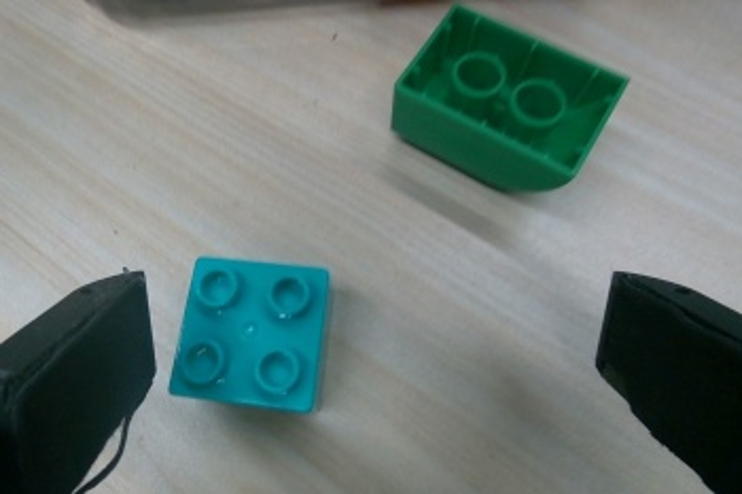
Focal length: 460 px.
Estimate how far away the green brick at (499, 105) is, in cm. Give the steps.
Actual size ≈ 3.6 cm
Edge pixels: (467, 172), (533, 39)
Size in pixels = sqrt((533 - 467)^2 + (172 - 39)^2) = 148 px
Depth = focal length * actual size / size in pixels = 460 * 3.6 / 148 = 11.2 cm
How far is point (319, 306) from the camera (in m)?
0.10
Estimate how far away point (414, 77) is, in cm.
11.7
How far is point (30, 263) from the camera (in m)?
0.13
